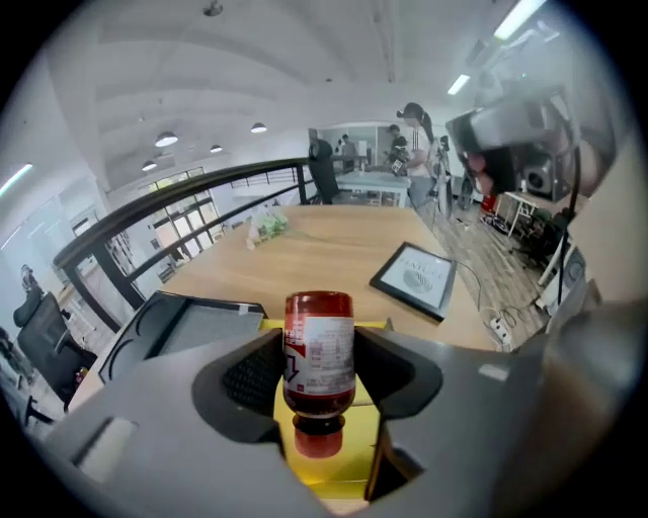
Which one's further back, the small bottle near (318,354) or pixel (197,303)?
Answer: pixel (197,303)
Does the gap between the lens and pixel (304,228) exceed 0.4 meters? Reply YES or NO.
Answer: YES
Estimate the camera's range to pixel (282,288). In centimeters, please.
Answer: 32.6 centimeters
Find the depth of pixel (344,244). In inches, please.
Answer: 17.8 inches
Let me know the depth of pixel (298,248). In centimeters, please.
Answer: 45.6 centimeters
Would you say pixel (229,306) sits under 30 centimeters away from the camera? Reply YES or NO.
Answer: YES
